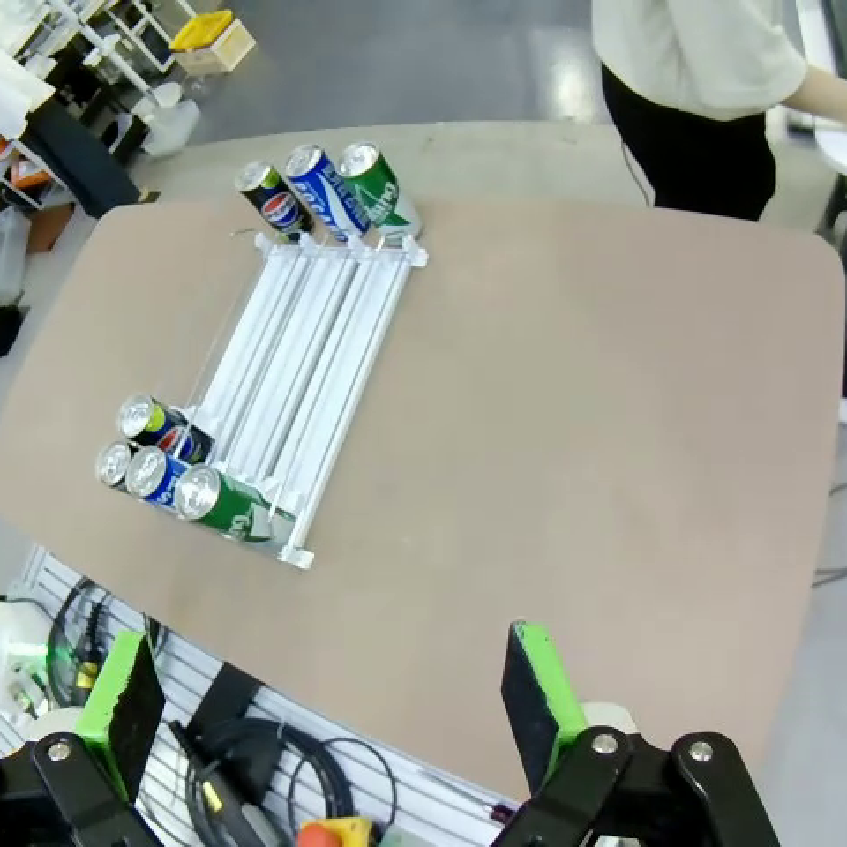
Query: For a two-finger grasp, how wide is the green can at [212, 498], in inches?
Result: Probably around 1.9 in.
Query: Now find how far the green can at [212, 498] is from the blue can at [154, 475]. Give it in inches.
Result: Around 3.1 in.
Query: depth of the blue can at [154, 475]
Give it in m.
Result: I'd estimate 0.593 m.
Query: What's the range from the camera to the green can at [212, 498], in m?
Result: I'd say 0.552 m.
